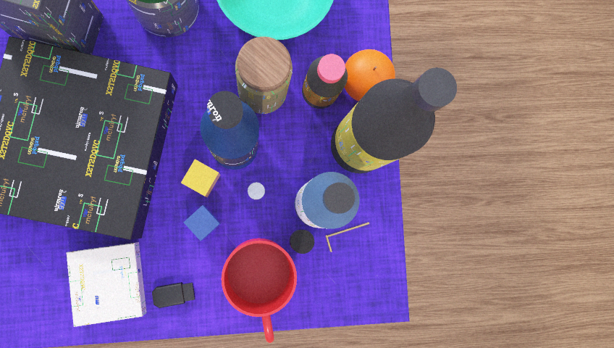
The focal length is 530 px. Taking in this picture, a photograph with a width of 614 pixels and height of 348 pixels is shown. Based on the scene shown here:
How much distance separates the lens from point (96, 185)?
60.1cm

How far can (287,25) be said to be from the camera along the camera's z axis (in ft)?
2.276

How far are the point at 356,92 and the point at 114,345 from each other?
1013 millimetres

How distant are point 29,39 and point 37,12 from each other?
14.0 centimetres

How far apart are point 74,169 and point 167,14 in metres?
0.206

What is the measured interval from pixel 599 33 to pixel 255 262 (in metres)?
1.361

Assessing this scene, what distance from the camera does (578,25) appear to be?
1.532m

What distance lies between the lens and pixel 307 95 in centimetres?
66.5

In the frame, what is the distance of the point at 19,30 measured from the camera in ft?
1.994

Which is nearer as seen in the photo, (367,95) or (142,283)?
(367,95)

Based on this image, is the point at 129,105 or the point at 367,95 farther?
the point at 129,105

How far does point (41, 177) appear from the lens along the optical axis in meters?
0.596

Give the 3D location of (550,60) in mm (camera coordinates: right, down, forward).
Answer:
(695, -323, 1513)

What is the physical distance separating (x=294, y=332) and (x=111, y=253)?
834 mm

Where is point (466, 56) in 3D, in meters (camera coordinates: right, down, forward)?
(0.448, -0.330, 1.489)

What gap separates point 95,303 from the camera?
2.038 ft

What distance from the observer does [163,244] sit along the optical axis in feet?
2.170

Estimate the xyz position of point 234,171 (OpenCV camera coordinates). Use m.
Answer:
(-0.092, -0.003, 0.678)

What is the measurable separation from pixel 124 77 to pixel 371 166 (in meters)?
0.303

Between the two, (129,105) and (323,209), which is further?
(129,105)

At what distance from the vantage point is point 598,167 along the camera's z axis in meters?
1.498
